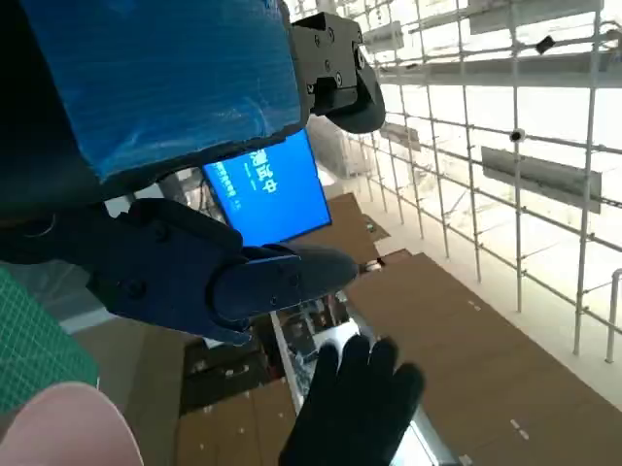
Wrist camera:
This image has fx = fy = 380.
> Need the camera-distance difference: the spot at pixel (378, 24) minus the spot at pixel (79, 318). (Unit: cm) Round it.
264
> The spot at pixel (278, 428) is how far from the camera, in cm? Round it.
259
> Is the spot at pixel (319, 203) more remote from the camera than the spot at pixel (587, 258)? Reply YES or NO.
NO
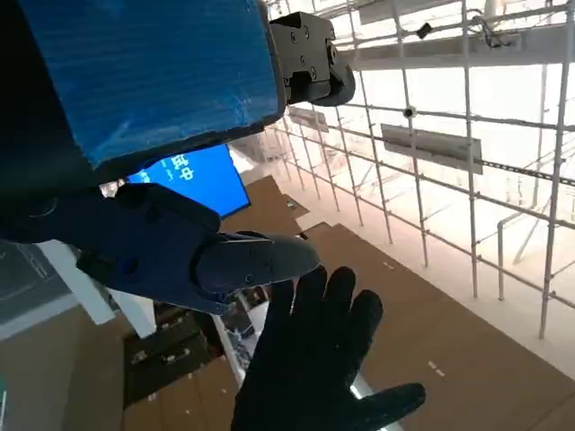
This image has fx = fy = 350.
> Need the camera-distance difference: the spot at pixel (137, 354) minus the spot at pixel (562, 327). (Unit: cm) Round it.
64
> The spot at pixel (445, 22) is how far from the camera, in cm? Round it.
240
> Is the spot at pixel (339, 131) more remote from the camera than the spot at pixel (441, 255)? Reply YES or NO.
YES
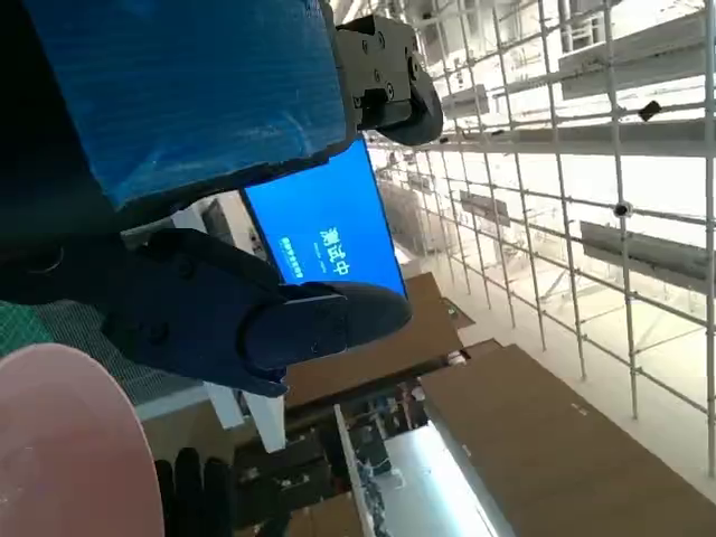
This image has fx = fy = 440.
> The spot at pixel (694, 238) is how far from the camera, in cm? Round it.
252
> Is the spot at pixel (348, 186) more remote from the camera than the spot at pixel (637, 509)? Reply YES or NO.
NO
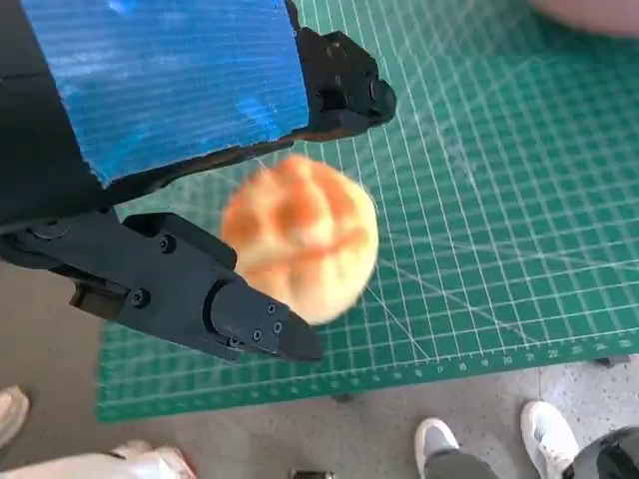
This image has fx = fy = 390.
> The spot at pixel (389, 165) is how far from the camera, in cm? Round it.
23
> Is the spot at pixel (544, 346) more remote from the camera than the spot at pixel (470, 86)? Reply YES or NO.
NO
